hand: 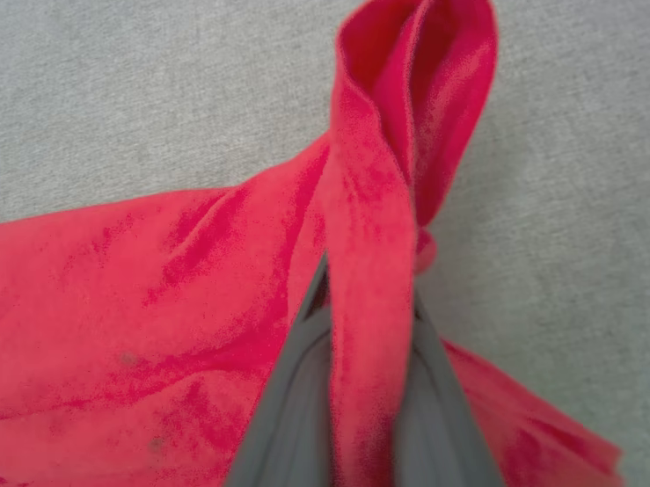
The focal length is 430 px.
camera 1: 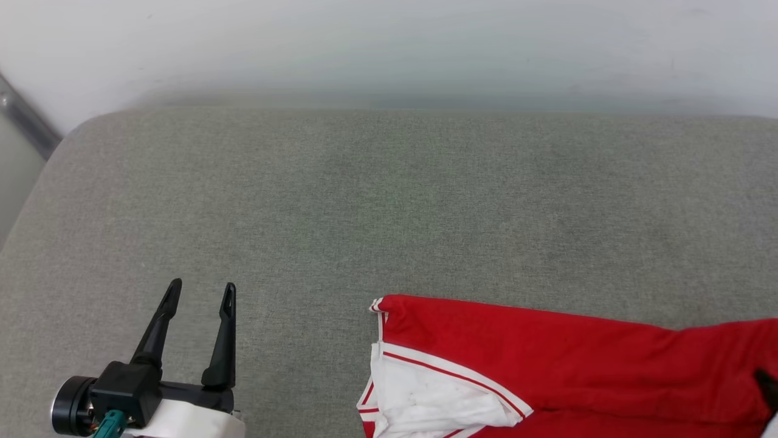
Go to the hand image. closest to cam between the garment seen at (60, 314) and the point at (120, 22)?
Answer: garment seen at (60, 314)
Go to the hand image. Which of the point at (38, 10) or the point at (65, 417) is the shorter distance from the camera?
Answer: point at (65, 417)
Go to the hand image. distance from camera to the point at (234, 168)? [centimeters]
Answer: 17.4
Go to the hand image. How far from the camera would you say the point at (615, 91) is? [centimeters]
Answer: 14.1
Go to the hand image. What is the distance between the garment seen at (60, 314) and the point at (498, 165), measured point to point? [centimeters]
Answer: 17.5
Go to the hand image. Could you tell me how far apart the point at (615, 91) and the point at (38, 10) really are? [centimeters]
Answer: 29.8
